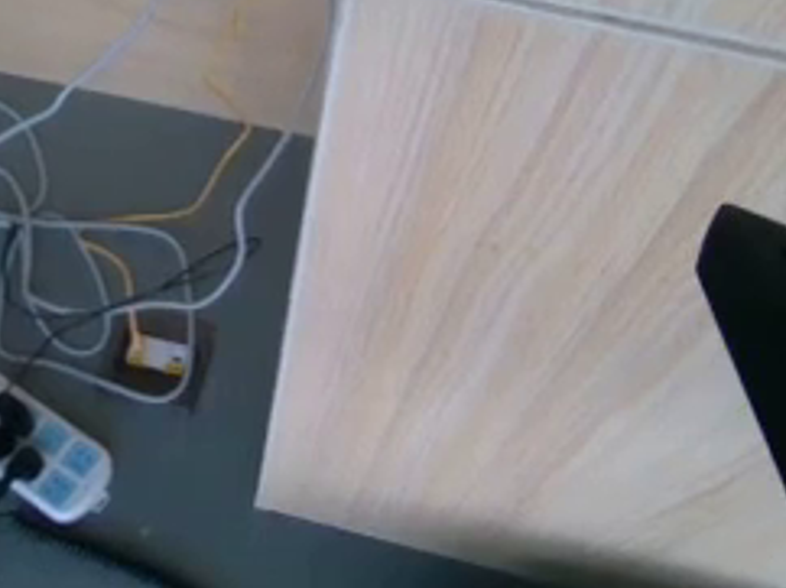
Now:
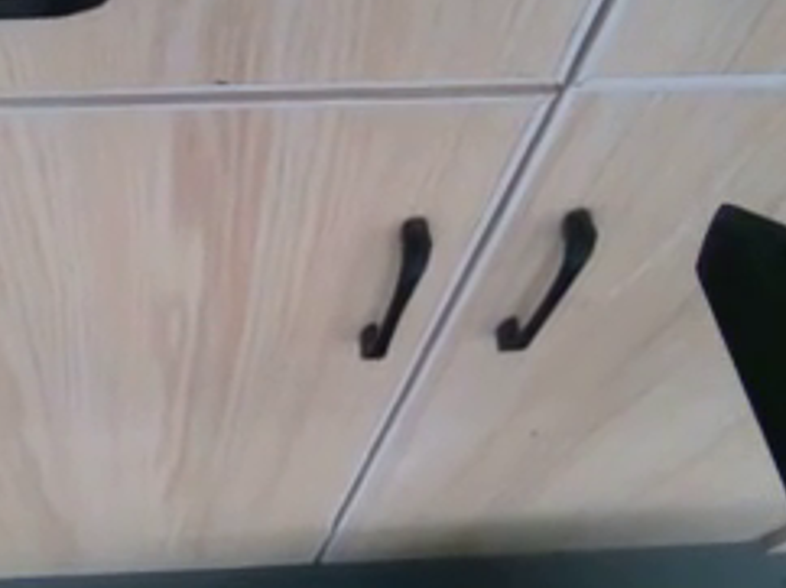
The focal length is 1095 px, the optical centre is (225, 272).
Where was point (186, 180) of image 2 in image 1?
out of view
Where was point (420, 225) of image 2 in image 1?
out of view
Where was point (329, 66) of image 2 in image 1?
out of view
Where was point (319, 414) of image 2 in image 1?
out of view
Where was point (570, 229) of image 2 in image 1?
out of view
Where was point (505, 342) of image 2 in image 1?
out of view
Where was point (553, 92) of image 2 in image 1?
out of view
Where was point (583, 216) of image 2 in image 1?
out of view
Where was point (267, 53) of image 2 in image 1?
out of view
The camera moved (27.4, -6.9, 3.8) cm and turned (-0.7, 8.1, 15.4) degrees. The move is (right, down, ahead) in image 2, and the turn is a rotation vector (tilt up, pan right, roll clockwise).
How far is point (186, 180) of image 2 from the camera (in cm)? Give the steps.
Same point in image 1: out of view, so can't triangulate
Depth ≈ 42.7 cm
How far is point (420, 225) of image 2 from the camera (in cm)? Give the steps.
Same point in image 1: out of view, so can't triangulate
Depth ≈ 46.2 cm
